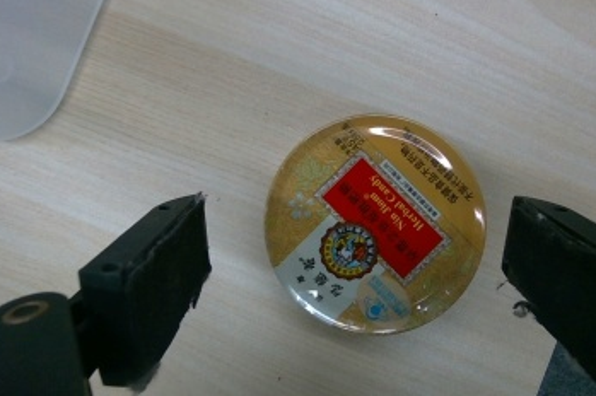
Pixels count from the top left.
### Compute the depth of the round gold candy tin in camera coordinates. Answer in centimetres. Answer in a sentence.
That's 11.7 cm.

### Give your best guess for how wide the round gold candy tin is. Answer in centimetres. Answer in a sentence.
I'd put it at 6.9 cm.

